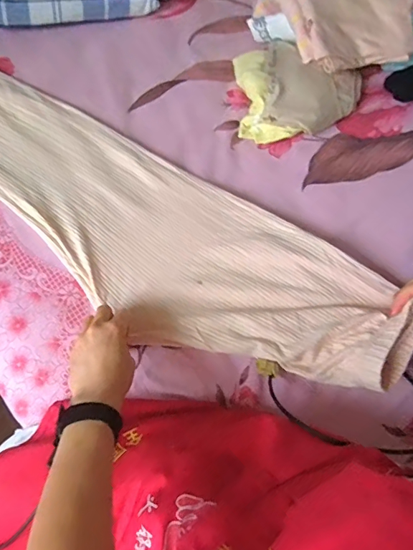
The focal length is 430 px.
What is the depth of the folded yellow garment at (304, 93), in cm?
73.8
